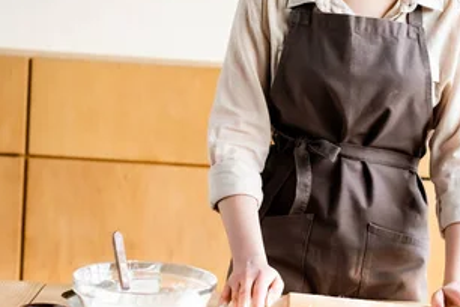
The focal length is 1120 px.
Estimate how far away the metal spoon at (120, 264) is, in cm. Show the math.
Edge pixels: (115, 231), (127, 290)
Physical size parallel to the image plane ≈ 8.7 cm
Size in the image = √((127 − 115)² + (290 − 231)²) = 60 px
Depth = focal length × physical size ÷ size in the image = 1120 × 8.7 ÷ 60 = 162.4 cm
